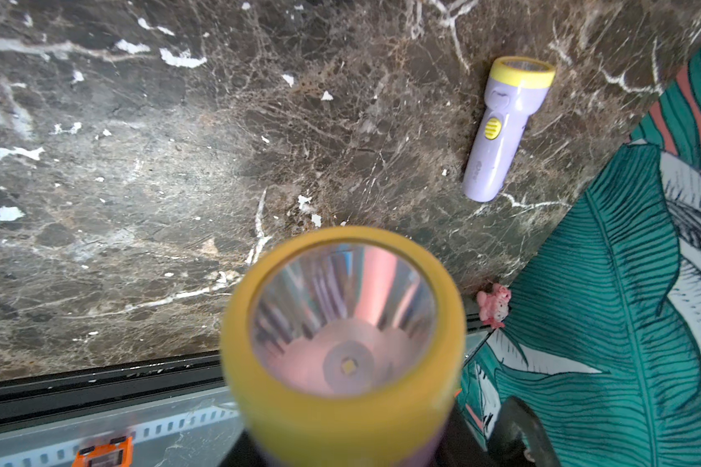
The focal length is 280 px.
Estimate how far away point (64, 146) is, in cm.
15.0
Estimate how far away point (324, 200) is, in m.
0.241
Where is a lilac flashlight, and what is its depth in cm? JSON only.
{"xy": [520, 77], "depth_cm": 20.9}
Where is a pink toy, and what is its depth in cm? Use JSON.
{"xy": [492, 303], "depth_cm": 46.6}
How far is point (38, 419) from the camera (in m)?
0.237
